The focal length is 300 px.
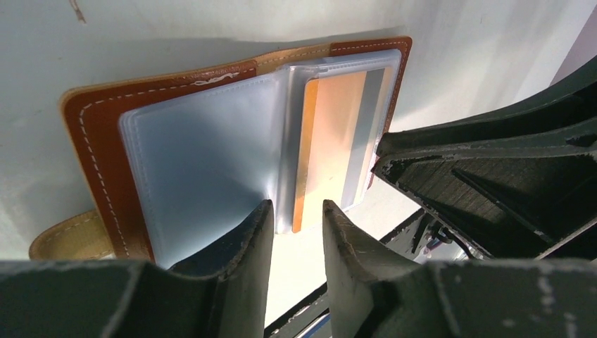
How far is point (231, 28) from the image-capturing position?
0.101 m

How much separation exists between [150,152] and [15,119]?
1.25 inches

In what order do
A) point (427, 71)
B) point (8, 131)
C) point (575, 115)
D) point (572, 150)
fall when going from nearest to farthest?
point (8, 131)
point (572, 150)
point (575, 115)
point (427, 71)

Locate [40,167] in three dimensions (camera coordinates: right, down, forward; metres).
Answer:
(-0.074, -0.001, 0.085)

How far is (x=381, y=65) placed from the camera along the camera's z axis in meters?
0.145

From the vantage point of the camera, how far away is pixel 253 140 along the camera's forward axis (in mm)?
121

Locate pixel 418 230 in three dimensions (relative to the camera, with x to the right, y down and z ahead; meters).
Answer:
(0.155, 0.079, 0.395)

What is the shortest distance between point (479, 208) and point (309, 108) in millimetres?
98

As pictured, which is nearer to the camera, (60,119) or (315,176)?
(60,119)

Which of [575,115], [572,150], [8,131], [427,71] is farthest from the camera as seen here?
[427,71]

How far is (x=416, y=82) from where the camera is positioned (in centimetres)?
20.3

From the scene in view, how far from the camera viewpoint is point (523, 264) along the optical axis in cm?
3.3

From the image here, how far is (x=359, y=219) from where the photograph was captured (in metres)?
0.258

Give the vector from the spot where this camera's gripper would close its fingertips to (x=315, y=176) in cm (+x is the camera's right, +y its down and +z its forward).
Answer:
(1.0, -1.5, 0.5)

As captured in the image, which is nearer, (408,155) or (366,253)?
(366,253)

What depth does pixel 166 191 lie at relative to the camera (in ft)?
0.335

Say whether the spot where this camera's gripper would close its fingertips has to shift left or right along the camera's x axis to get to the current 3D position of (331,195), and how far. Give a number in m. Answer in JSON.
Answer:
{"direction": "right", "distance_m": 0.020}

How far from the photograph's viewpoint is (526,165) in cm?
13.4

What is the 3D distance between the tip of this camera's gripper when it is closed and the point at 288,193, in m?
0.007

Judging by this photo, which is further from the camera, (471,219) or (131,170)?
(471,219)

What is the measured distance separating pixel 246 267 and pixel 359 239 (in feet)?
0.124

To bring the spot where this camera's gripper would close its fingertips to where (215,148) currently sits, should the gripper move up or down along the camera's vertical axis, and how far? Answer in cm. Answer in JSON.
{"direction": "up", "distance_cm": 2.5}

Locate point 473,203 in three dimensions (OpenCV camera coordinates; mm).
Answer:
(85, 16, 148)

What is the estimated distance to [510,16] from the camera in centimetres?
25.3

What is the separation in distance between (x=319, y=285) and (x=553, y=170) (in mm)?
202

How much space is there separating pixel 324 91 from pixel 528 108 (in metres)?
0.108

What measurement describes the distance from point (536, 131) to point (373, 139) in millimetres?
81
